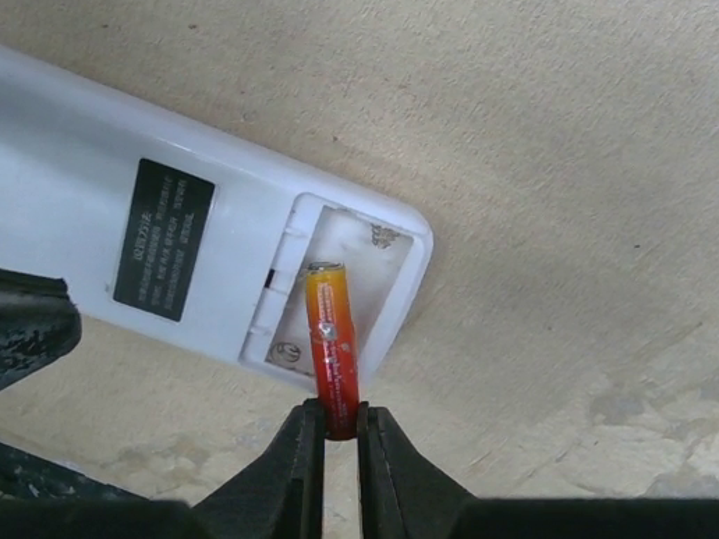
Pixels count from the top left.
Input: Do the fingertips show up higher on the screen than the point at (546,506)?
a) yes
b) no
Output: a)
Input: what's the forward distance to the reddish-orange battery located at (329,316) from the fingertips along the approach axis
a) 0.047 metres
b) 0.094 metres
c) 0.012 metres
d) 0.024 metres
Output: c)
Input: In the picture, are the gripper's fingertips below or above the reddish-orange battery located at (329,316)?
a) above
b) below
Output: b)
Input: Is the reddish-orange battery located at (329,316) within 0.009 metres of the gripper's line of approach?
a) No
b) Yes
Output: a)
